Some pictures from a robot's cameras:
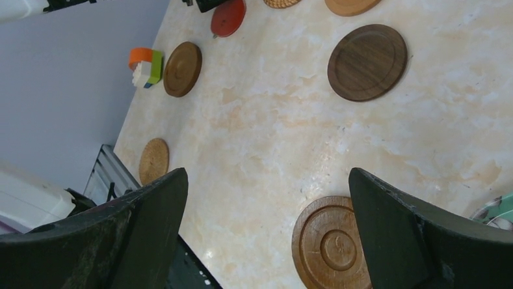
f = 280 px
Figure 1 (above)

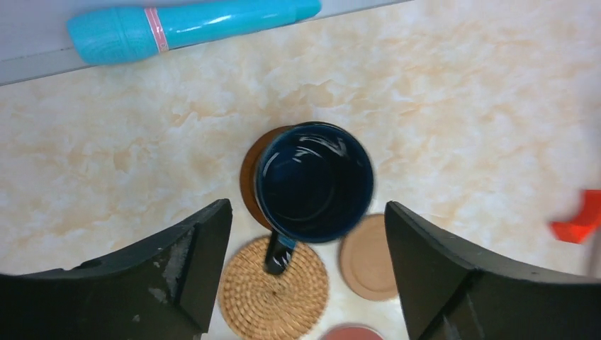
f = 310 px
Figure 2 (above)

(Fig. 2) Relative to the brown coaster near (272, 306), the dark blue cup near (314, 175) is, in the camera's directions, 41 millimetres right, 128 millimetres up and 3 millimetres forward.
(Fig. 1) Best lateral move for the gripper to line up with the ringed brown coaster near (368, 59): right.
